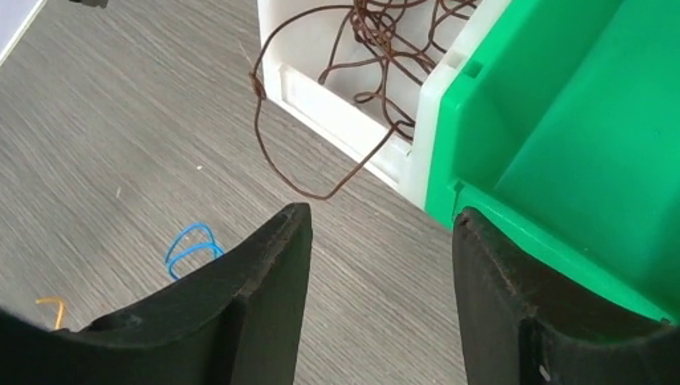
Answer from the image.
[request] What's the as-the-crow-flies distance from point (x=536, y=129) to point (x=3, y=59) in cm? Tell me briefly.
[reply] They're about 48.2 cm apart.
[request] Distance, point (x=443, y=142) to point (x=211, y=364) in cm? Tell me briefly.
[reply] Estimated: 17.4 cm.
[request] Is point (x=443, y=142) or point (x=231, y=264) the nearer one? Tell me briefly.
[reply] Point (x=231, y=264) is closer.
